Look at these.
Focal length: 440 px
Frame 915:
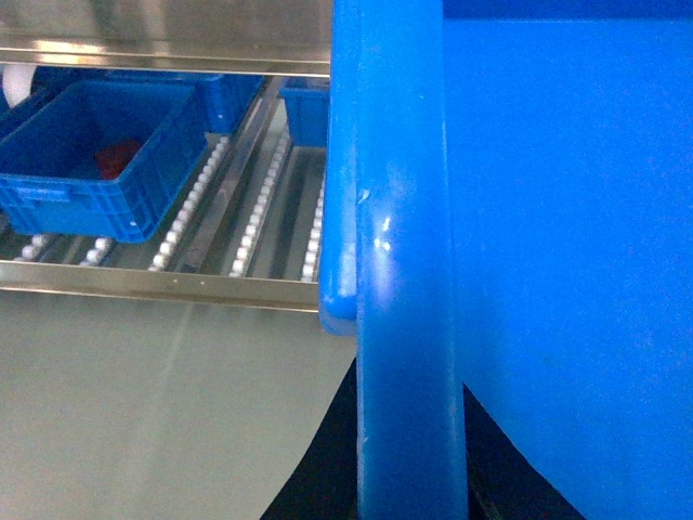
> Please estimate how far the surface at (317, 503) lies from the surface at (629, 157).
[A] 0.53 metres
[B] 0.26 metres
B
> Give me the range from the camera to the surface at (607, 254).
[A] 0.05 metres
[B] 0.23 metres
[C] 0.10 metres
B
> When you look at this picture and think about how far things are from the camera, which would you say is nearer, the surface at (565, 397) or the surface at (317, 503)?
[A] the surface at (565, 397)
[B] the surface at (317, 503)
B
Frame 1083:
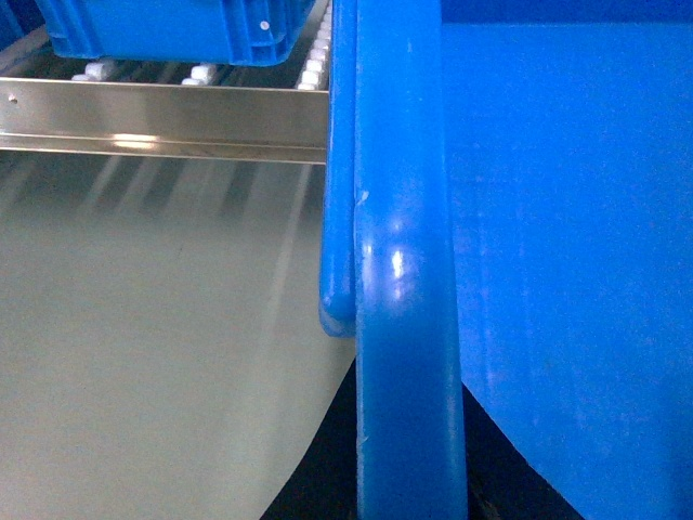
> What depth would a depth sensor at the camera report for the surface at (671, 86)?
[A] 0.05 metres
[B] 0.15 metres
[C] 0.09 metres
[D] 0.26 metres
D
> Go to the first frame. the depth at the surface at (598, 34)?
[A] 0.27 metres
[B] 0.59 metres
A
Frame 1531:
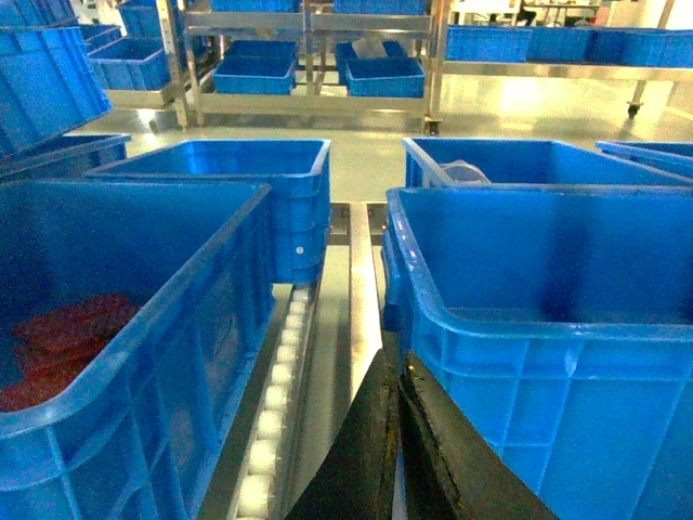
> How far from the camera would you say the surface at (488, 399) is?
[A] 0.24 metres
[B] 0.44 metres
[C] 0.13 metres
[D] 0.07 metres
A
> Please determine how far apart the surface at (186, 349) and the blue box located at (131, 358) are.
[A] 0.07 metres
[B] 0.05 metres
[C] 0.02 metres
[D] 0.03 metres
A
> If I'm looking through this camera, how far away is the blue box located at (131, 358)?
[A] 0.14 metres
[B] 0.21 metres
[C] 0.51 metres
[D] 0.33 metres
B
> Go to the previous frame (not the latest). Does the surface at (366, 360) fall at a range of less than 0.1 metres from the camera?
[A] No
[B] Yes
B
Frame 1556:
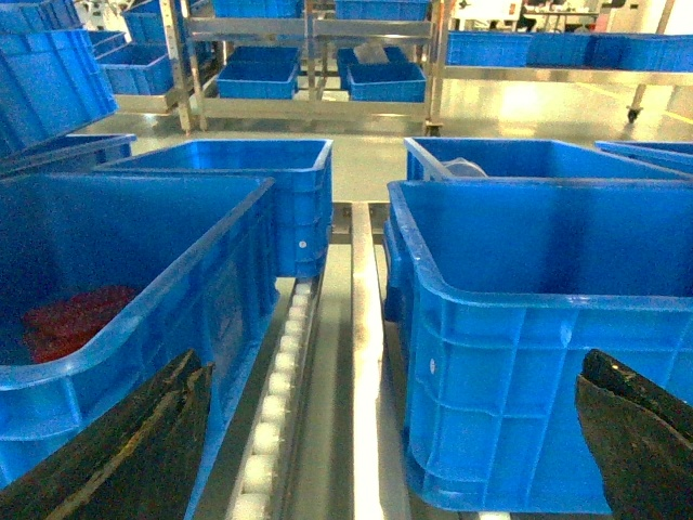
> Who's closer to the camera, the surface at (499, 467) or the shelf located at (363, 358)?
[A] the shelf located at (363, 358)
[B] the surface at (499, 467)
B
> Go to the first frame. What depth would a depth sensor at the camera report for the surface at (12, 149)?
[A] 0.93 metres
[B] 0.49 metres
A
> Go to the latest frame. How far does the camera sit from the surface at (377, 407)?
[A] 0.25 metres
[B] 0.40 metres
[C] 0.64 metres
B
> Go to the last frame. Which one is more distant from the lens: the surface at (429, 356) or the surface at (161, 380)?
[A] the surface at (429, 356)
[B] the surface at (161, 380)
A
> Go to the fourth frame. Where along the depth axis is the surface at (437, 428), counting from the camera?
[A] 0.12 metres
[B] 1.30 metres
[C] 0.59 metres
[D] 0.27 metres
D
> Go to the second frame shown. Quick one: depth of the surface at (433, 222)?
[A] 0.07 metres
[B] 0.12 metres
A
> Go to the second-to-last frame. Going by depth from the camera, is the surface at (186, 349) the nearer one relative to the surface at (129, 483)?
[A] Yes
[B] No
B
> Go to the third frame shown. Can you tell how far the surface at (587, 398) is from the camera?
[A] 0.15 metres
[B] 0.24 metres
B
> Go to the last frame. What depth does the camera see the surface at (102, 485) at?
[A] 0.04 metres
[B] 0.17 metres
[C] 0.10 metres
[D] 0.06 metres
D
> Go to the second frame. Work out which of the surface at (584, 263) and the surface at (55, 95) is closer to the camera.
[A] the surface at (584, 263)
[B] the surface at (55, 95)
A
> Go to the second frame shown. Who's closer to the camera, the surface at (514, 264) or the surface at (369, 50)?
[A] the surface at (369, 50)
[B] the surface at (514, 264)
A
